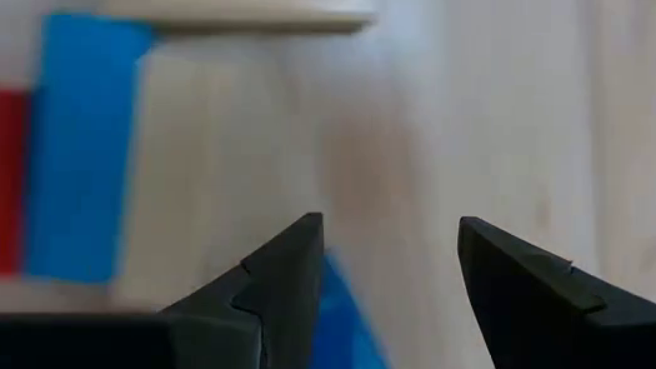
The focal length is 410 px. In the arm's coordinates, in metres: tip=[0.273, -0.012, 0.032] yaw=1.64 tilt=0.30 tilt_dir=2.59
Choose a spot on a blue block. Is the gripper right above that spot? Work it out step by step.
Blue block: at (80, 144)
Where the gripper would land: (365, 202)
Gap right in the image ≈ -0.085 m
Gap up in the image ≈ 0.022 m
Image right, in the arm's axes = (cos(yaw), sin(yaw)) = (cos(1.64), sin(1.64)) = (-0.069, 0.998)
Image up, in the arm's axes = (-sin(yaw), cos(yaw)) = (-0.998, -0.069)
Move = gap right * image right + gap up * image up = -0.085 * (-0.069, 0.998) + 0.022 * (-0.998, -0.069) = (-0.016, -0.086) m
Target = tip + move = (0.273, -0.012) + (-0.016, -0.086) = (0.257, -0.098) m
Distance to move = sqrt((-0.016)^2 + (-0.086)^2) = 0.087 m
Lined up (within 0.02 m)? 0.087 >= 0.02, so no
